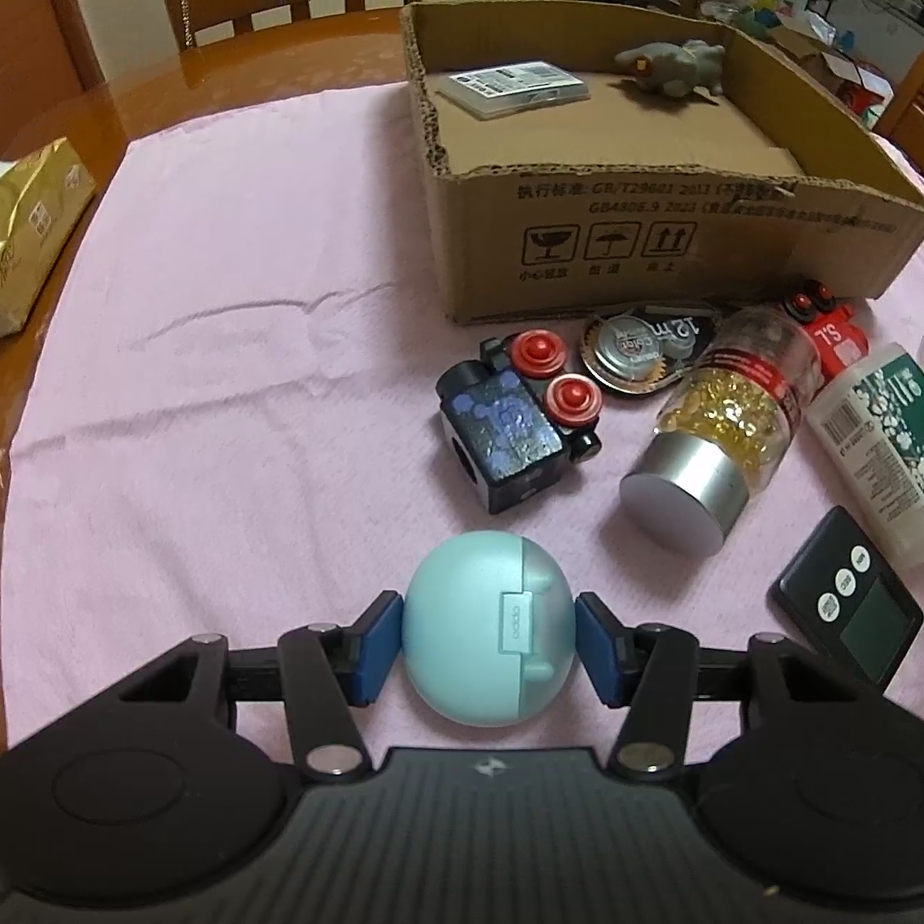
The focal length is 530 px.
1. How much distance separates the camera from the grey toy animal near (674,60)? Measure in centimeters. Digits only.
25.1
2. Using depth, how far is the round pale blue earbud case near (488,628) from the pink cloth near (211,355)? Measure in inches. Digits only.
6.5
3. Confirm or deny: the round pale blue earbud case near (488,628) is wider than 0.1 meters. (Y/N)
N
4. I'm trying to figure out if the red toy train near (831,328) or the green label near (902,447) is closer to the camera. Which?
green label
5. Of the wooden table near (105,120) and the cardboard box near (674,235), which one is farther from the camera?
wooden table
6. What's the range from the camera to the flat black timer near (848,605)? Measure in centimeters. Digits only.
16.2
